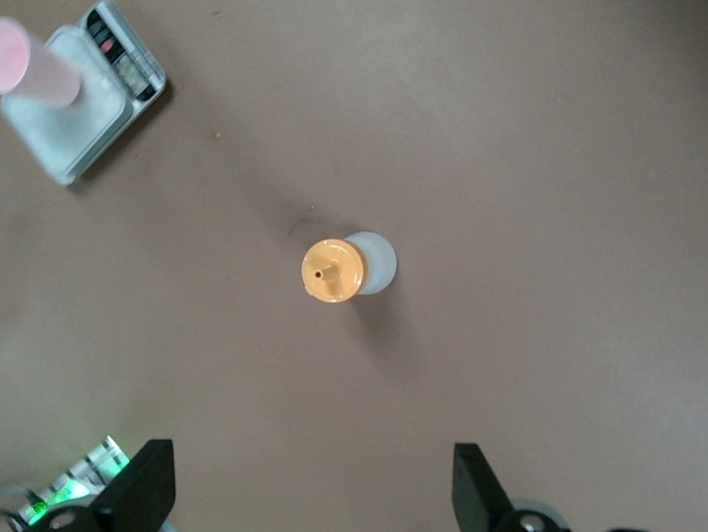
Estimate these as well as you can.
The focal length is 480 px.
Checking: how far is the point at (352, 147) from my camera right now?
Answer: 54.7 centimetres
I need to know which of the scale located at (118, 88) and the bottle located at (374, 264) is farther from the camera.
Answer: The scale
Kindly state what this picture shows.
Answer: The picture shows a downward view from a gripper-mounted camera of an orange-capped bottle on a plain surface, with a pink cup on a digital scale in the corner.
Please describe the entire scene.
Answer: A small bottle with a glossy orange nozzle cap stands near the middle of a plain brownish surface. In the upper left, a pink cup rests on a light-coloured digital scale. Black gripper fingers enter along the bottom edge, with a green-lit device near the left one.
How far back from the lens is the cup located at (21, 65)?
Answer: 50.6 centimetres
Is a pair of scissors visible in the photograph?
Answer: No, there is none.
